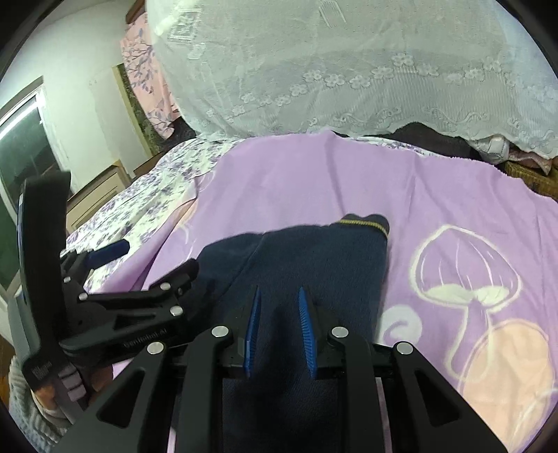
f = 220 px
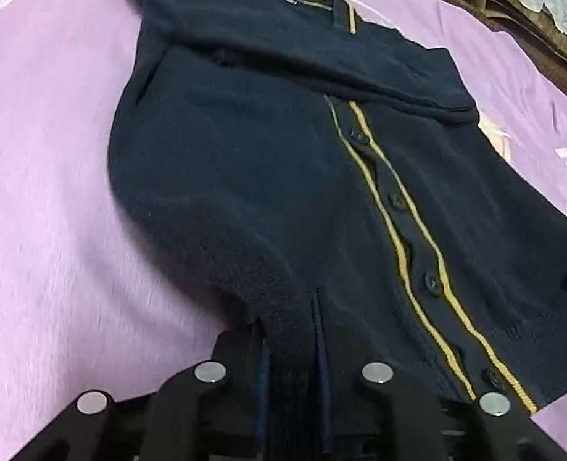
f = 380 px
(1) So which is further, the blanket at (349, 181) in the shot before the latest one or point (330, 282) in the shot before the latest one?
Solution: It would be the blanket at (349, 181) in the shot before the latest one.
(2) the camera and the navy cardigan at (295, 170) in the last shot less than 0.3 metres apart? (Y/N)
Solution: Y
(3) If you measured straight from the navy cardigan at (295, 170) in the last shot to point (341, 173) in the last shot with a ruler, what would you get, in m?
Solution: Estimated: 0.030 metres.
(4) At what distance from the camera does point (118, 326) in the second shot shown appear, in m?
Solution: About 0.135 metres from the camera.
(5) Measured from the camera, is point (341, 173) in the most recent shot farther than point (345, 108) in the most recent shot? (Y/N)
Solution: N
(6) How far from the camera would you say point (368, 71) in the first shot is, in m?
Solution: 0.350 metres.
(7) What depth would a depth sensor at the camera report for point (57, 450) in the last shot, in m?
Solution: Approximately 0.052 metres.
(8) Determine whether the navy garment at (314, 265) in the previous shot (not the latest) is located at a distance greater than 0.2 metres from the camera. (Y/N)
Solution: N
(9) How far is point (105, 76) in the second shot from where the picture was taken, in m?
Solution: Point (105, 76) in the second shot sits about 0.195 metres away.
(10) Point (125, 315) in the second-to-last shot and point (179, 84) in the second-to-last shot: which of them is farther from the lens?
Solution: point (179, 84) in the second-to-last shot
